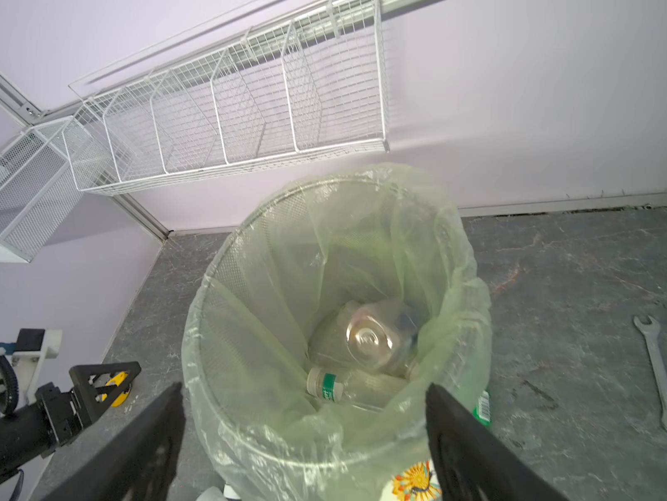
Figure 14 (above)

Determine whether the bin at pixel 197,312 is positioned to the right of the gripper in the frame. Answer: no
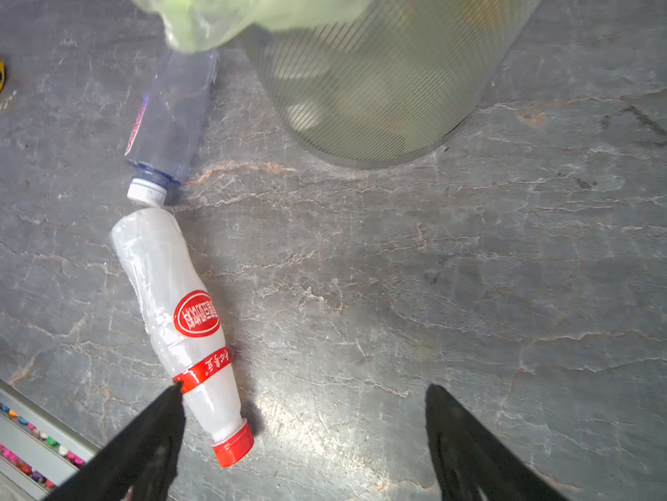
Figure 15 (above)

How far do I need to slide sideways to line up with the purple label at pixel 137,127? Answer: 15.7 centimetres left
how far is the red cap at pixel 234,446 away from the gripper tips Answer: about 16.6 centimetres
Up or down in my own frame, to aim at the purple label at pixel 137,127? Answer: up
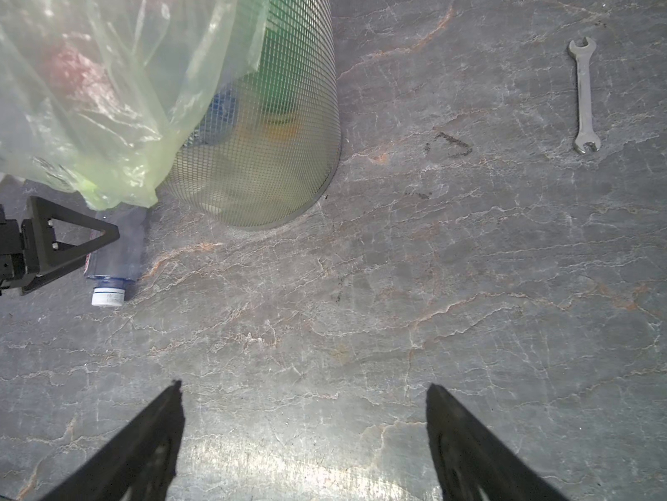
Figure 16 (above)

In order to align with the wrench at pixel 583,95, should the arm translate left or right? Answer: right
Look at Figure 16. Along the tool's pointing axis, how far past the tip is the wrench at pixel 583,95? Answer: about 27.0 centimetres
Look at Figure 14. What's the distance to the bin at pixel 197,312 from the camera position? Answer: about 29.1 centimetres
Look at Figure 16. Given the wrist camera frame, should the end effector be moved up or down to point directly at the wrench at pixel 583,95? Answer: up
